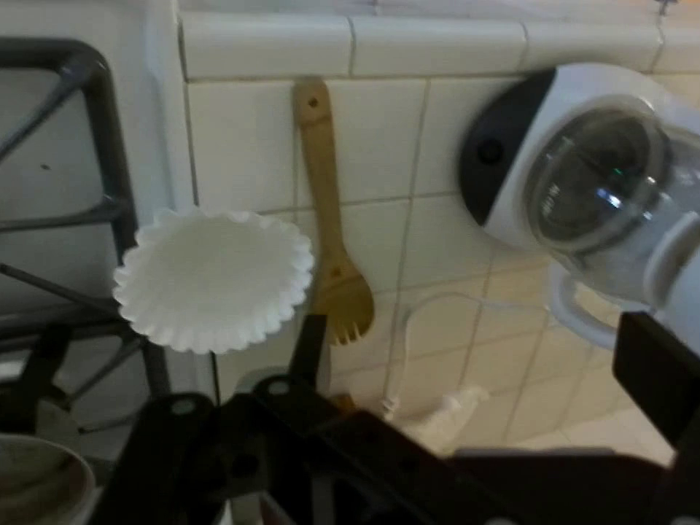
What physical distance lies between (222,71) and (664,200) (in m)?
0.332

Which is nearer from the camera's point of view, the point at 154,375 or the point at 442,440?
the point at 154,375

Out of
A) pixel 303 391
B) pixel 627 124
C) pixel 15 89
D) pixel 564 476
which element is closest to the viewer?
pixel 564 476

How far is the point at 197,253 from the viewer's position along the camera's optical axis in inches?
16.87

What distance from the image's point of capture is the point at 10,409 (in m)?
0.426

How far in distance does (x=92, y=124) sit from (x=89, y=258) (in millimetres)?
111

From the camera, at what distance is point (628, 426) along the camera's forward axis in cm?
88.3

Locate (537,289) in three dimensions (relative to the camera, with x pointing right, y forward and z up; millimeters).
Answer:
(225, 633, -33)

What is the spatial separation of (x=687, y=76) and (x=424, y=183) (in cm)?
28.6

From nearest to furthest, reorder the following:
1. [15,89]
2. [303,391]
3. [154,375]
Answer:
[303,391] < [15,89] < [154,375]

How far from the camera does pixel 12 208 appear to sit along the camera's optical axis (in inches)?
15.55

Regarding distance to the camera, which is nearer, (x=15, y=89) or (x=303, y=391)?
(x=303, y=391)

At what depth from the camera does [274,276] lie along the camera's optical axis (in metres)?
0.452

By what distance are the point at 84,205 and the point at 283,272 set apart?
15.7cm

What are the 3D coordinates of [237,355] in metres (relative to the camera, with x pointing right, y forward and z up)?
(-0.111, 0.535, -0.092)

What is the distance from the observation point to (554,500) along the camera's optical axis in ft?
0.274

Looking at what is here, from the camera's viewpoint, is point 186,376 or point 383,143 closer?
point 383,143

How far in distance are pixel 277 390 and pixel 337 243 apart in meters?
0.374

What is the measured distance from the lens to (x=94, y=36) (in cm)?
34.7

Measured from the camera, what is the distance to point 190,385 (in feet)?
1.764

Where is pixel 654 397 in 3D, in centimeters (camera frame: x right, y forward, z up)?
(7.9, 13.5, -3.5)

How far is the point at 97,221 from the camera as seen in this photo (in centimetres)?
40.9

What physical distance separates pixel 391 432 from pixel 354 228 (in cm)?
40.5
